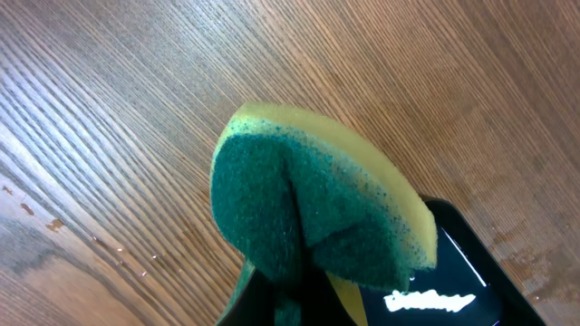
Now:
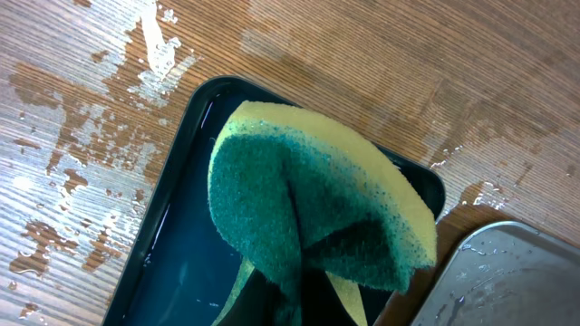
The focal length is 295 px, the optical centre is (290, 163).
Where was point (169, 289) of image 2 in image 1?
out of view
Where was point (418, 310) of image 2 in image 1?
out of view
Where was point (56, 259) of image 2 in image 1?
[193, 268]
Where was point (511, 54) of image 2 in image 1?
out of view
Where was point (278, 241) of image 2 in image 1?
moved
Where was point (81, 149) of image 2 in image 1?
hidden
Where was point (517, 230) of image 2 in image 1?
out of view
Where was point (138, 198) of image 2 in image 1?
hidden
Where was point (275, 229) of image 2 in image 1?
moved
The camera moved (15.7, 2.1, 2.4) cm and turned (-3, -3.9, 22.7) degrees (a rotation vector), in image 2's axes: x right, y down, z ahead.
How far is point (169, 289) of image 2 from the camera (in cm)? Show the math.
Match in image 1: out of view, so can't triangulate
Depth ≈ 24.2 cm
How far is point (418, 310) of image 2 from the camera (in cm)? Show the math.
Match in image 1: out of view, so can't triangulate
Depth ≈ 27.7 cm
